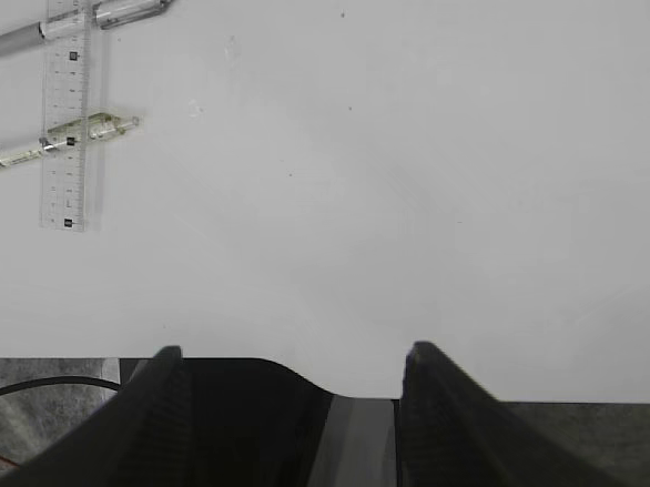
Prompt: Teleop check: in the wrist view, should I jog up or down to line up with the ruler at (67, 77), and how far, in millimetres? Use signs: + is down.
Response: -29

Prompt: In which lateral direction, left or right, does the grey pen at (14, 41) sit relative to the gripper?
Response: left

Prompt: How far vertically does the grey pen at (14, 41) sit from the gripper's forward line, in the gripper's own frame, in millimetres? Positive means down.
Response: -48

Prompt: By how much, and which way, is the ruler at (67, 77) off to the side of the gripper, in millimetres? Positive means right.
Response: -130

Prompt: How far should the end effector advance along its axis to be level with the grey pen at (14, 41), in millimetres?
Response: 262

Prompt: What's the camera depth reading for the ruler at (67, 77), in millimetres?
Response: 329

